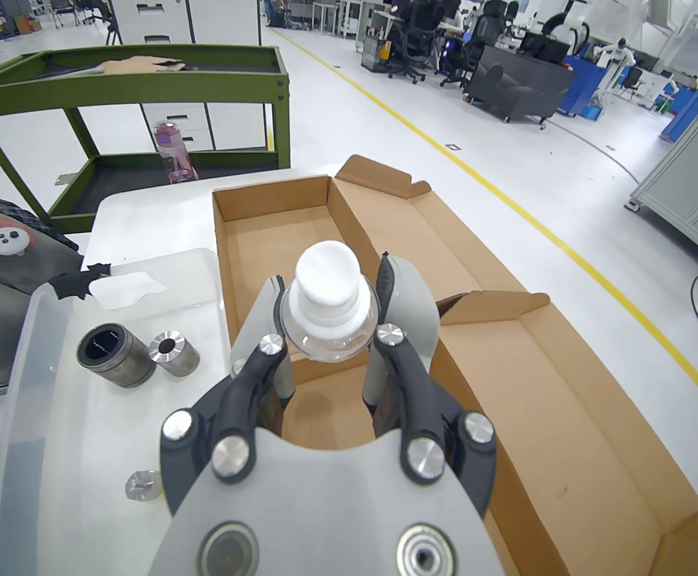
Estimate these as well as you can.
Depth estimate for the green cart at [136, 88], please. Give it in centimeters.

47.3 cm

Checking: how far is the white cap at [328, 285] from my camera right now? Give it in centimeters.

8.3 cm

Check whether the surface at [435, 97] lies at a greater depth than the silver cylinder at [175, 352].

Yes

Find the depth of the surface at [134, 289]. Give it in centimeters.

31.7 cm

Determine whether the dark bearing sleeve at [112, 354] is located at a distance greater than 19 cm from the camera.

Yes

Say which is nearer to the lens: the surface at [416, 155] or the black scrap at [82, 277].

The black scrap at [82, 277]

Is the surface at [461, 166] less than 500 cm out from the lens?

Yes

